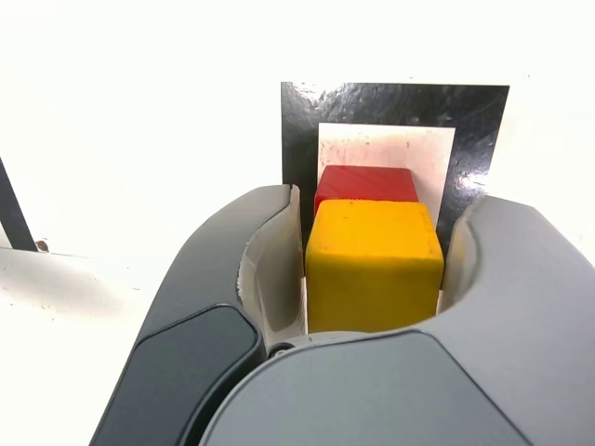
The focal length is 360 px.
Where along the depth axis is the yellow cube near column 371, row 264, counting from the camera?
10.6 cm
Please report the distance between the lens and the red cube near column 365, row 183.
15.6 cm
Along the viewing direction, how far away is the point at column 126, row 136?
19.3 cm
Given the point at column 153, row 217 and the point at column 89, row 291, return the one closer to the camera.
the point at column 153, row 217
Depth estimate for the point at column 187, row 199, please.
20.4 cm
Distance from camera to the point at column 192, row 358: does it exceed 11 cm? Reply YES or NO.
NO
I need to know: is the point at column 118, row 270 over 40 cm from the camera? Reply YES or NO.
NO
